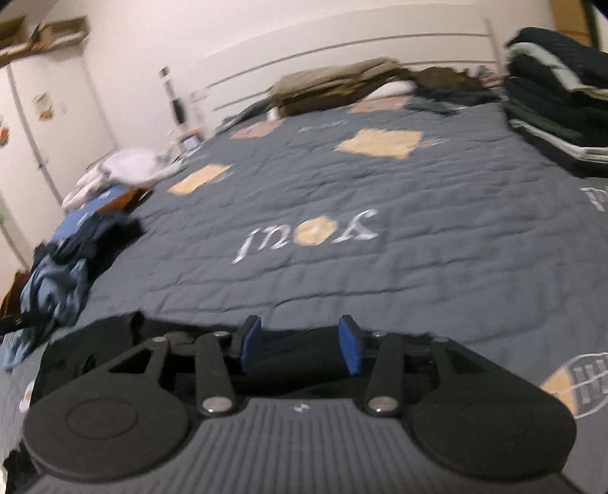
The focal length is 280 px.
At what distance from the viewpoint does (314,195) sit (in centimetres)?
49.2

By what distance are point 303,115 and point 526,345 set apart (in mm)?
1221

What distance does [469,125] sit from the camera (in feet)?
2.013

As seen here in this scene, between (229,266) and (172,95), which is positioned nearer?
(229,266)

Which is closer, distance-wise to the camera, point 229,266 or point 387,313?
point 387,313

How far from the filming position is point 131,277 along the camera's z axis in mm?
444

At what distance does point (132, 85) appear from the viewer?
5.356 ft

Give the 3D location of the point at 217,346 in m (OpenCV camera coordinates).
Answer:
(-0.027, 0.030, 0.085)

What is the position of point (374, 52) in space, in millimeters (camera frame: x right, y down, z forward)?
(394, -1080, 1191)

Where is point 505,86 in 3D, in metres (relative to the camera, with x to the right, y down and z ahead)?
(0.545, -0.446, 0.499)

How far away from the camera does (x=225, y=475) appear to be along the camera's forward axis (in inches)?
1.39

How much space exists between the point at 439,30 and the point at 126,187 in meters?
1.732

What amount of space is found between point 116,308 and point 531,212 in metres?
0.640

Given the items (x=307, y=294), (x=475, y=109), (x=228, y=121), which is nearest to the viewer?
(x=307, y=294)

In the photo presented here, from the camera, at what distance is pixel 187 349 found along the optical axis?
0.083 meters

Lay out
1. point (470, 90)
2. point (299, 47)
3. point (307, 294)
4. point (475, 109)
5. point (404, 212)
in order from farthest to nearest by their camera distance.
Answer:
point (299, 47), point (470, 90), point (475, 109), point (404, 212), point (307, 294)

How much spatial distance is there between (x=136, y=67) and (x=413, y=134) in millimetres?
2099

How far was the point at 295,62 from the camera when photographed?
4.353 ft

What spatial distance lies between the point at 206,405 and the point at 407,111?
1.032 meters

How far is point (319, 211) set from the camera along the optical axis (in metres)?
0.440

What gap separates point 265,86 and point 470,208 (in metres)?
1.522

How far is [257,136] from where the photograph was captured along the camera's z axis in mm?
1075

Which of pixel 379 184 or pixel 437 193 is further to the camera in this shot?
pixel 379 184
